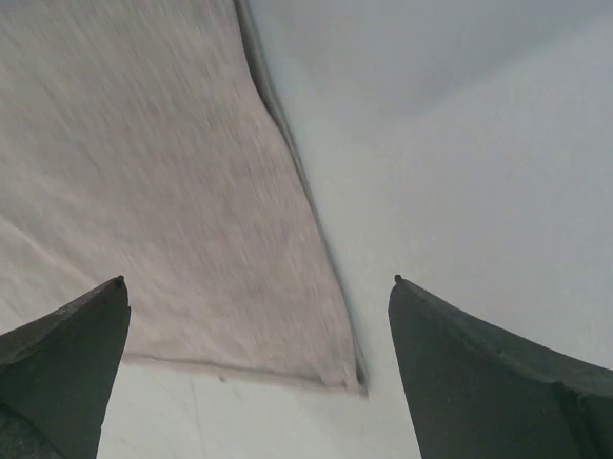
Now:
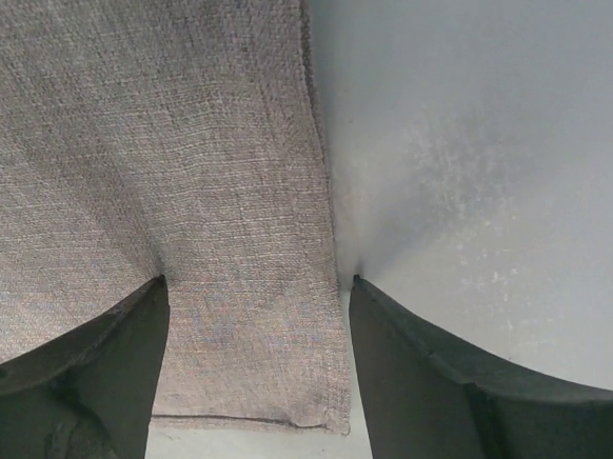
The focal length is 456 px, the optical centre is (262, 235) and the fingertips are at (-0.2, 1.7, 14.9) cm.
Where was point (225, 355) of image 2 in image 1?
[264, 305]
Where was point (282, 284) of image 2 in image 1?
[285, 236]
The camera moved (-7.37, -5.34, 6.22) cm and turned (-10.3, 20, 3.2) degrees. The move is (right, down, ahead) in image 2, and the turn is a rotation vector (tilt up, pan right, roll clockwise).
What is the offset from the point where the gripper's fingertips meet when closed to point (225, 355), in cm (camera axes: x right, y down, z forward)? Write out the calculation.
In image 1: (264, 305)
Lens distortion: small
Corrected for the turn = (264, 305) rotated by (10.3, -20, -3.2) degrees = (101, 228)
Shift in y = 228 - 355 = -127 px
Pixels from centre = 228 - 235 = -7 px
Depth = (focal length × move down - pixels from centre × move ahead) / shift = (456 × (-5.34) - (-7) × 6.22) / (-127) = (-2435.04 - (-43.54)) / (-127) = -2391.5 / (-127) = 18.8 cm
Right of the camera = (x - centre x) × depth / focal length = (225 - 262) × 18.8 / 456 = -1.5 cm
Down from the camera = (y - centre y) × depth / focal length = (355 - 235) × 18.8 / 456 = 4.9 cm
Offset = (right, down, depth) - fingertips = (-1.5, 4.9, 18.8) - (-0.2, 1.7, 14.9) = (-1.3, 3.2, 3.9) cm
If I closed now, would that point be between the fingertips? no
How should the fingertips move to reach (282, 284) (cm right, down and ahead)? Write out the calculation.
In image 1: (285, 236)
Lens distortion: small
Corrected for the turn = (285, 236) rotated by (10.3, -20, -3.2) degrees = (118, 154)
Shift in x = 118 - 282 = -164 px
Pixels from centre = 118 - 262 = -144 px
Depth = (focal length × move right - pixels from centre × move ahead) / shift = (456 × (-7.37) - (-144) × 6.22) / (-164) = (-3360.72 - (-895.68)) / (-164) = -2465.04 / (-164) = 15.0 cm
Right of the camera = (x - centre x) × depth / focal length = (282 - 262) × 15.0 / 456 = 0.7 cm
Down from the camera = (y - centre y) × depth / focal length = (284 - 235) × 15.0 / 456 = 1.6 cm
Offset = (right, down, depth) - fingertips = (0.7, 1.6, 15.0) - (-0.2, 1.7, 14.9) = (0.9, -0.1, 0.1) cm
If I closed now, would that point be between the fingertips? yes
